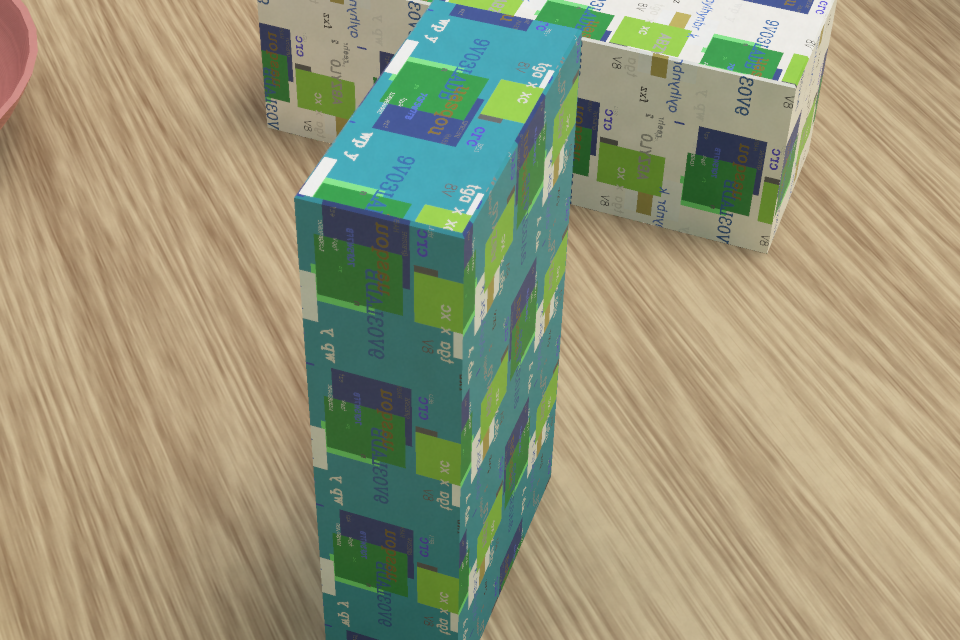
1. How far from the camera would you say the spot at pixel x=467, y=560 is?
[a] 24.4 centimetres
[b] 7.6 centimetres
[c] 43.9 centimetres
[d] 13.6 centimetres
c
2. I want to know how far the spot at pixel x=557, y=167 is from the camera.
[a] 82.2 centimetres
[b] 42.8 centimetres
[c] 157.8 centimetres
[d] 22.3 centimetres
b
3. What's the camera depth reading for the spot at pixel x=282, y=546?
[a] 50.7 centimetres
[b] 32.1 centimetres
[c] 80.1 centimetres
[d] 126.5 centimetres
a
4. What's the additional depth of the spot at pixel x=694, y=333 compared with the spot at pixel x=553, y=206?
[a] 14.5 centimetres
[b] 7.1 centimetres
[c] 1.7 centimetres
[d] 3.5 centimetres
a
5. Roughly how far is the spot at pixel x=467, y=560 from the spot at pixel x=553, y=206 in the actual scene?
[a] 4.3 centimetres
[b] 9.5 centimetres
b
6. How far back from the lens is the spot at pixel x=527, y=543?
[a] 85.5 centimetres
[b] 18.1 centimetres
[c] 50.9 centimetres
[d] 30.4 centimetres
c
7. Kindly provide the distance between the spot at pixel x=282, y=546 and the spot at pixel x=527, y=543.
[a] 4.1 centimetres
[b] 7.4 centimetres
b
